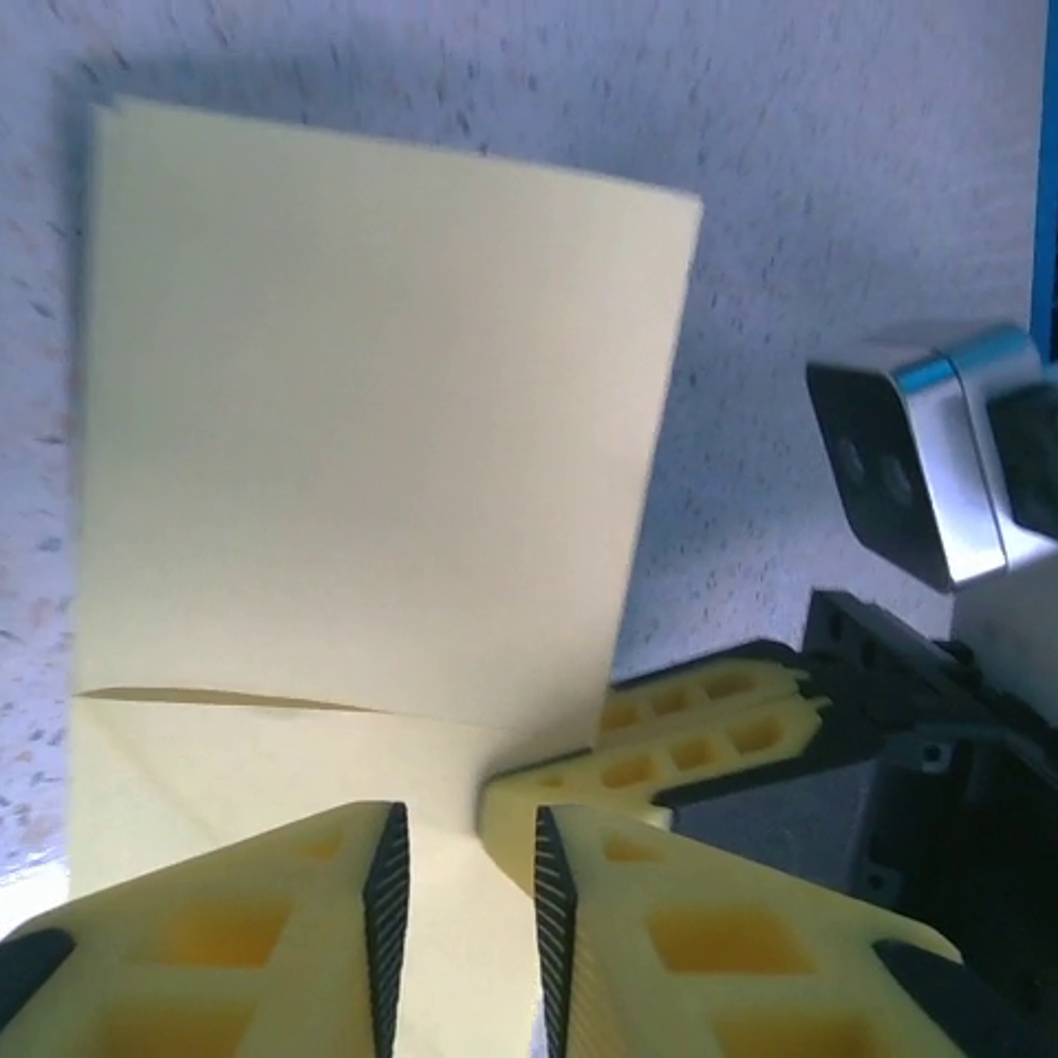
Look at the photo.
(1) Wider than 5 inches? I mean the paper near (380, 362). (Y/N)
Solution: N
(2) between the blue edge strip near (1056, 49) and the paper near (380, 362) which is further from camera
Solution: From the camera's viewpoint, the farther of the blue edge strip near (1056, 49) and the paper near (380, 362) is the blue edge strip.
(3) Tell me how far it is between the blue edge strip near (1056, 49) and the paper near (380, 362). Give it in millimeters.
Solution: Measured in 3D, the distance from the blue edge strip near (1056, 49) to the paper near (380, 362) is 623 millimeters.
